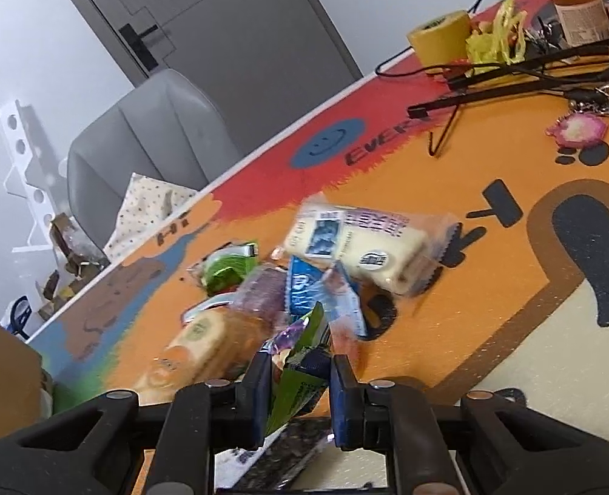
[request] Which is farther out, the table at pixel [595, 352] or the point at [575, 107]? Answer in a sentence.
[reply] As for the table at pixel [595, 352] and the point at [575, 107], the farther away is the point at [575, 107].
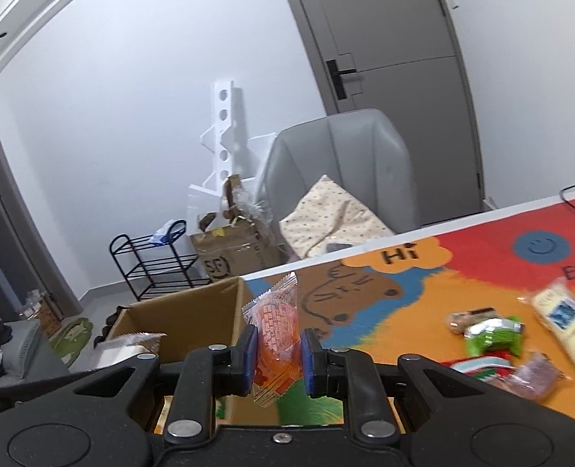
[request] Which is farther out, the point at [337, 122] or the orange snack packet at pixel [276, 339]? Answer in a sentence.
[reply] As for the point at [337, 122] and the orange snack packet at pixel [276, 339], the farther away is the point at [337, 122].
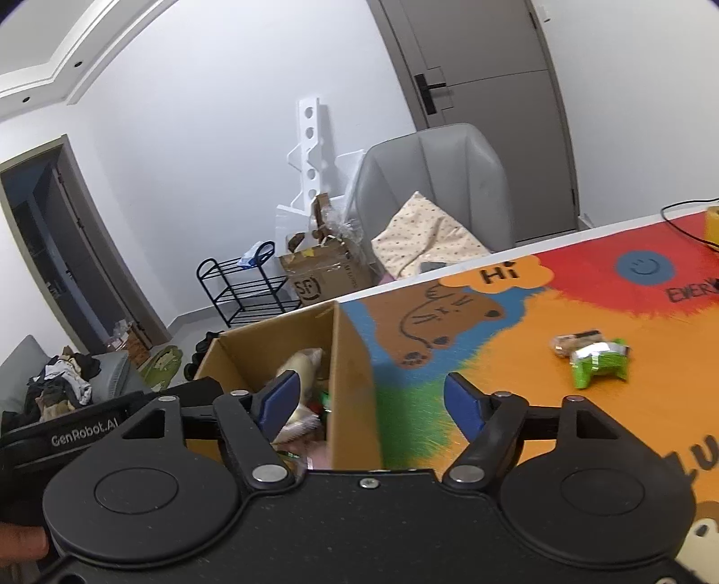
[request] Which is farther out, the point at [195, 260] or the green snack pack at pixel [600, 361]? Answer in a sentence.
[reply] As for the point at [195, 260] and the green snack pack at pixel [600, 361], the farther away is the point at [195, 260].
